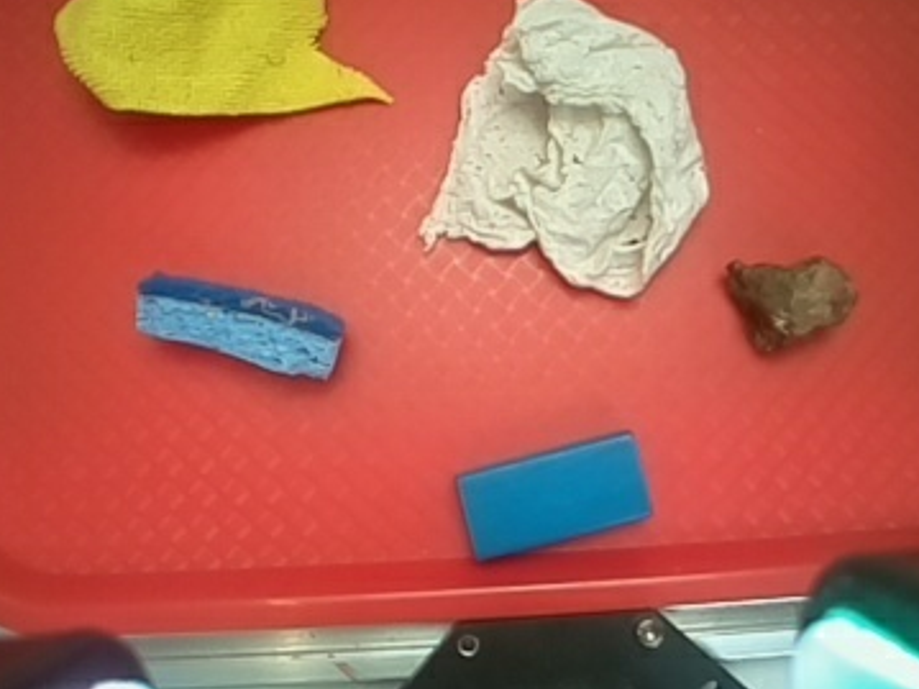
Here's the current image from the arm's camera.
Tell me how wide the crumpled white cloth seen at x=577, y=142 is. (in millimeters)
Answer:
That'd be about 88mm.
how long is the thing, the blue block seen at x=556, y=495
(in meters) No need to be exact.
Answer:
I make the blue block seen at x=556, y=495 about 0.06m.
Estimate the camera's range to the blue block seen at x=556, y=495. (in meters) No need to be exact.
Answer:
It's roughly 0.27m from the lens.
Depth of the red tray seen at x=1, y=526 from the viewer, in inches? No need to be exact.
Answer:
Around 11in.
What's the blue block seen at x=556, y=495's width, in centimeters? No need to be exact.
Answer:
3cm or so.
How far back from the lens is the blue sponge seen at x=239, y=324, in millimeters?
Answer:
I'd say 264mm.
